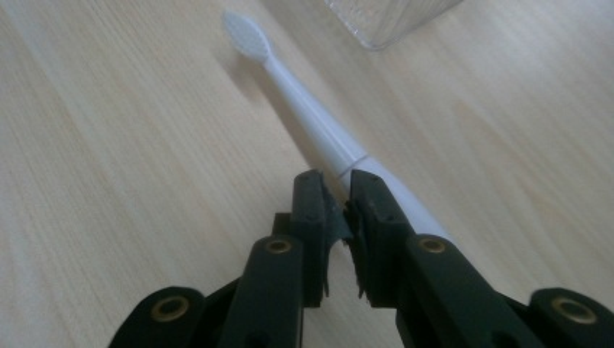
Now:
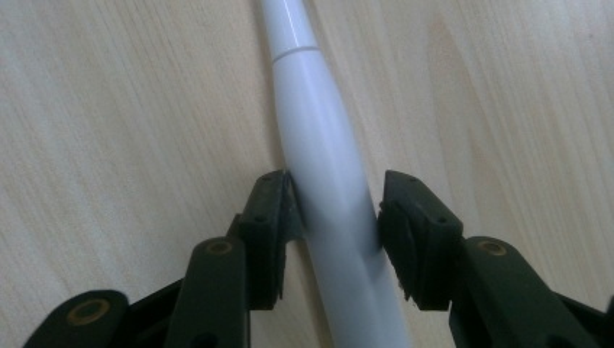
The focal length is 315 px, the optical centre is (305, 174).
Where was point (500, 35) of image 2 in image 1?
[509, 99]
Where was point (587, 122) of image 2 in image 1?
[611, 146]
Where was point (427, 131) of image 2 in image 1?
[484, 188]
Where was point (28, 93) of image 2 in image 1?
[152, 241]
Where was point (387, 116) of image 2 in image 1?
[447, 185]
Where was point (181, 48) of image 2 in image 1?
[269, 173]
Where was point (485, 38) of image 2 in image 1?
[499, 104]
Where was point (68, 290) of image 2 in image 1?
out of view
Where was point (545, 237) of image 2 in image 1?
out of view
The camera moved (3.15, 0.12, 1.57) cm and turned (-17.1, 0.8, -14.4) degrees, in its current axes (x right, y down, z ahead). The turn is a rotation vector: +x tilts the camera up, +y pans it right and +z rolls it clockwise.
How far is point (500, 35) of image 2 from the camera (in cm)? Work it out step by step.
Same point in image 1: (509, 99)
Lens distortion: small
With the camera's turn undone = (509, 99) rotated by (17.1, -0.8, 14.4) degrees = (548, 52)
Disparity in x = 548 - 500 = 48 px
Pixels from centre = 548 - 305 = 243 px
Depth = (focal length * move right - pixels from centre * move ahead) / disparity = (315 * 3.15 - 243 * 1.57) / 48 = (992.25 - 381.51) / 48 = 610.74 / 48 = 12.7 cm
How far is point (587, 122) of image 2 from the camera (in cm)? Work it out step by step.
Same point in image 1: (611, 146)
Lens distortion: small
With the camera's turn undone = (611, 146) rotated by (17.1, -0.8, 14.4) degrees = (622, 129)
Disparity in x = 622 - 587 = 35 px
Pixels from centre = 622 - 305 = 317 px
Depth = (focal length * move right - pixels from centre * move ahead) / disparity = (315 * 3.15 - 317 * 1.57) / 35 = (992.25 - 497.69) / 35 = 494.56 / 35 = 14.1 cm
